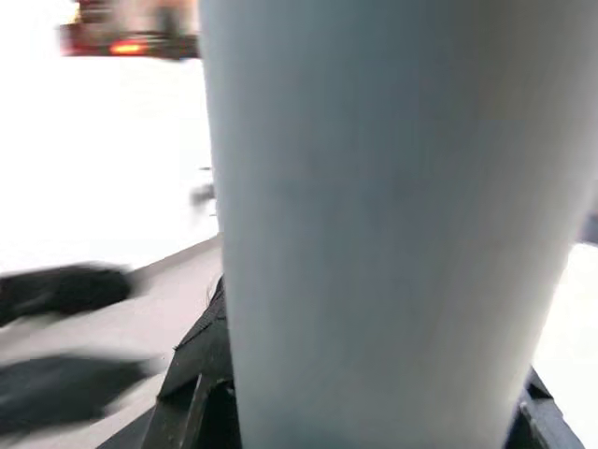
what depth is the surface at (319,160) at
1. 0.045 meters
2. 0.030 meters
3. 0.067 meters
1. 0.045 meters
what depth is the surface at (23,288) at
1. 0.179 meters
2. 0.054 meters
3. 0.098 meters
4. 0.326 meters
1. 0.179 meters
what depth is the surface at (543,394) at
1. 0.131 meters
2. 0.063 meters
2. 0.063 meters
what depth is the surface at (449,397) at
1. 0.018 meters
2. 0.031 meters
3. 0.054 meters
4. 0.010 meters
3. 0.054 meters
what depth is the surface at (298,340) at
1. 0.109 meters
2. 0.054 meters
2. 0.054 meters
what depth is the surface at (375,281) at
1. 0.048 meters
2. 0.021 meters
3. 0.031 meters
1. 0.048 meters
